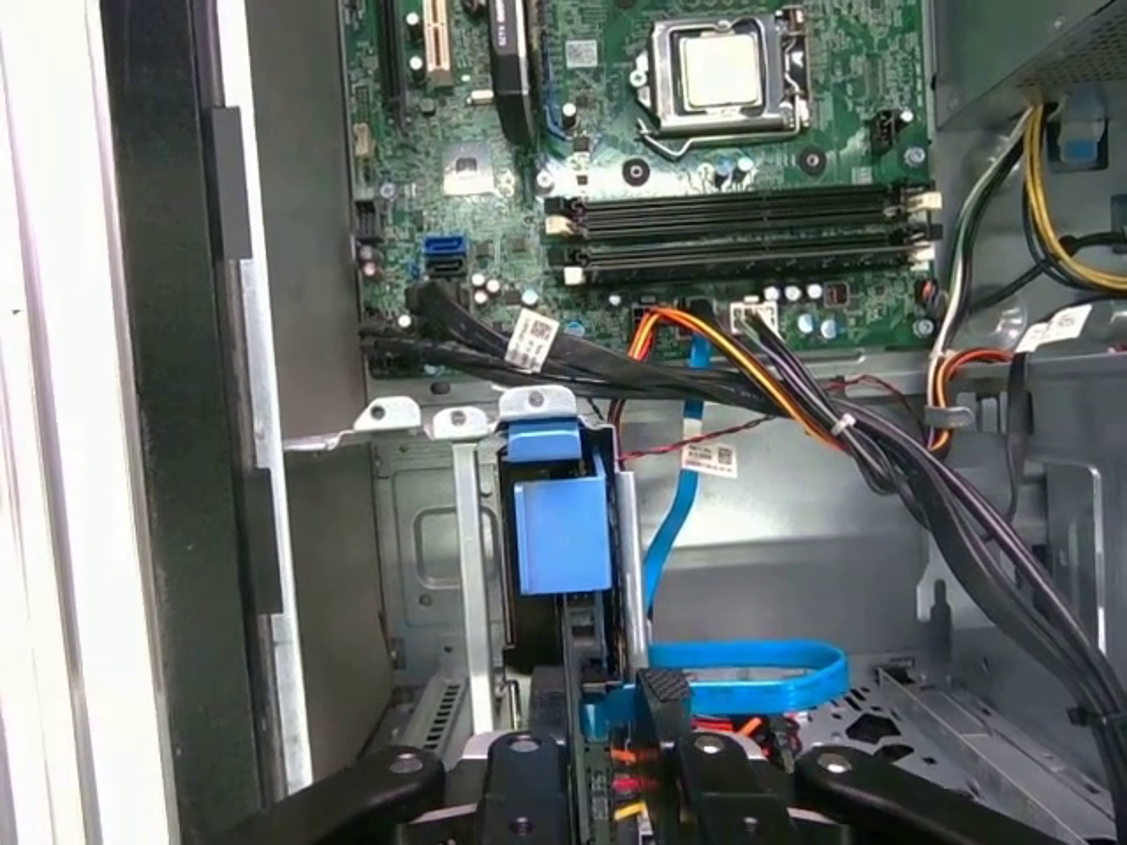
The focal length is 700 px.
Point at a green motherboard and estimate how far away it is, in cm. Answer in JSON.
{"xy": [435, 166], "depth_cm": 29.6}
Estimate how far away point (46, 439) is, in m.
0.321
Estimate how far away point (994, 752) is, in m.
0.242
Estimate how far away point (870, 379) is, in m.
0.305
